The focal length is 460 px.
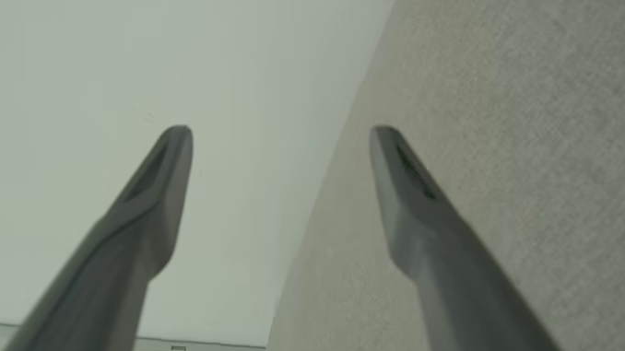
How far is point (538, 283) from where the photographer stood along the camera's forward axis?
0.642 feet

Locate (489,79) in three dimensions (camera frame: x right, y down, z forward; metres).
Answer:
(0.091, -0.050, 0.234)

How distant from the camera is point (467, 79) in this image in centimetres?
25.4

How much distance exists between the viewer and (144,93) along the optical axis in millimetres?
692

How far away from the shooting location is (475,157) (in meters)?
0.241

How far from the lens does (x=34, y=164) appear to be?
0.785 m

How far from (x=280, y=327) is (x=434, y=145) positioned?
486 mm

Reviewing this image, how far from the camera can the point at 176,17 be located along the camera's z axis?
60.5cm

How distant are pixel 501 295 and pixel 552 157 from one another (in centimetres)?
14.3

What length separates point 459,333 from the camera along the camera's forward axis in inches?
2.73

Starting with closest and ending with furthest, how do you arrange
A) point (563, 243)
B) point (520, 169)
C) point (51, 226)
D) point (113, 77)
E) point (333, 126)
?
point (563, 243), point (520, 169), point (113, 77), point (333, 126), point (51, 226)

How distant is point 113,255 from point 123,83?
0.677m

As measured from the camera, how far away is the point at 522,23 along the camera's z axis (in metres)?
0.214

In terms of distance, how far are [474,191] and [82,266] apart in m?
0.206

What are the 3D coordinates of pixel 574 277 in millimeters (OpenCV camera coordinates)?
(97, 37, 180)

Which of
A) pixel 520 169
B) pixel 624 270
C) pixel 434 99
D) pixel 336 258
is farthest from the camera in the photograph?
pixel 336 258

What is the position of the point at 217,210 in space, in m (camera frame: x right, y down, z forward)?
(-0.188, 0.067, 0.889)

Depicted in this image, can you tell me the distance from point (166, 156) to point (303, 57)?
59.4 centimetres

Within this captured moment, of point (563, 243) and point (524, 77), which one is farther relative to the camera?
point (524, 77)

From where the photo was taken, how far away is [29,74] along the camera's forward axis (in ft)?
2.158

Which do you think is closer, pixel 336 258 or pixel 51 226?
pixel 336 258

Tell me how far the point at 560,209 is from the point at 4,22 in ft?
2.366

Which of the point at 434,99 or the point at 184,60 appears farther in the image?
the point at 184,60
